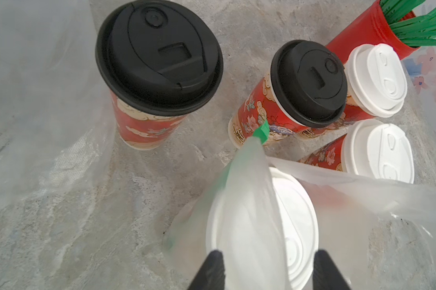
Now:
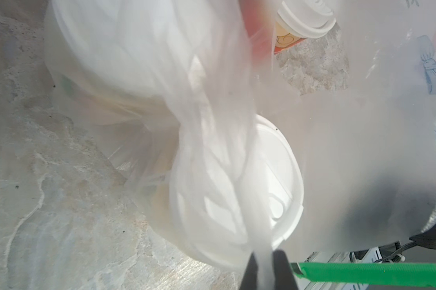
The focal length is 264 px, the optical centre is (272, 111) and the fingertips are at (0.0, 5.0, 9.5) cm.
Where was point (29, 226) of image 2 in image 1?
out of view
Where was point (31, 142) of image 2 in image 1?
[144, 287]
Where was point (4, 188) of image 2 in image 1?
out of view
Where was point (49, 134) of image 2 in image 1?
[156, 279]
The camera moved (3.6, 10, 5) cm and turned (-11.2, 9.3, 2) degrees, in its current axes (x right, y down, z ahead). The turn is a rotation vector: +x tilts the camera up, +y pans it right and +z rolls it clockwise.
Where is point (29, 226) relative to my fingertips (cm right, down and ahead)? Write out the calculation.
Same point in image 1: out of view, so can't triangulate
Depth ~ 22.4 cm
Right of the camera ~ -20.7 cm
Down from the camera ~ 9.2 cm
Offset = (right, down, depth) - fingertips = (-20.7, 9.2, 22.4) - (0.0, 5.0, 9.5) = (-20.7, 4.2, 12.9) cm
Between the fingers? no
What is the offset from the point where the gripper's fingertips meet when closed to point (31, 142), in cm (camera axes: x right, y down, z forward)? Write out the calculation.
Same point in image 1: (144, 287)
Lens distortion: small, but non-square pixels can throw off triangulation
Depth ~ 23.5 cm
Right of the camera ~ -21.5 cm
Down from the camera ~ 2.6 cm
Offset = (right, down, depth) - fingertips = (-21.5, 2.6, 23.5) - (0.0, 5.0, 9.5) = (-21.5, -2.4, 14.0) cm
Between the fingers? no
